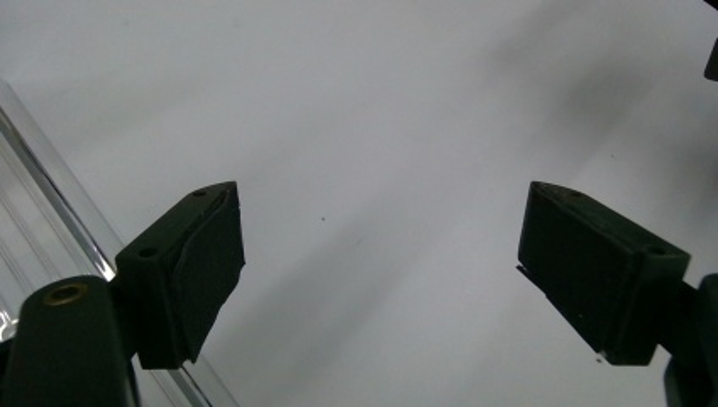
What's the depth of the stand at pixel x=33, y=195 in this frame? Answer in millimetres. Leave out the unit.

167

The spot at x=695, y=243 further away than the spot at x=356, y=211? Answer yes or no.

Yes.

Work out how far the spot at x=498, y=336 is from the camera's viewpoint. Answer in millimetres. Leave out the unit.

192

Is it the spot at x=248, y=60 or the spot at x=55, y=268 that's farther from the camera?

spot at x=248, y=60

Give me the range from the camera to the spot at x=336, y=151. Answer in millimetres. Leave out the unit.

215

distance from the spot at x=170, y=105 to the stand at pixel x=33, y=195? Answer in millimetres. Leave out the unit.

76

